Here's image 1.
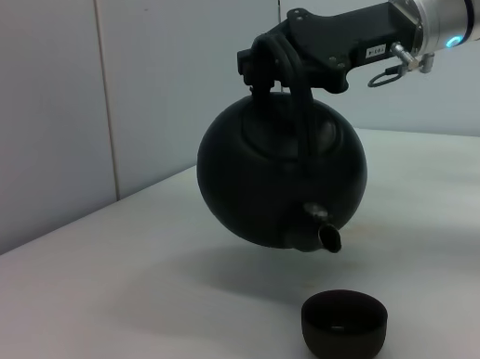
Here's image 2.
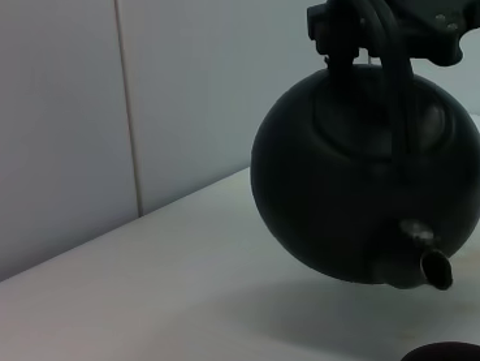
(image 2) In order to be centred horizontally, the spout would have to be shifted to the left.
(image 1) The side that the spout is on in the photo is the right.
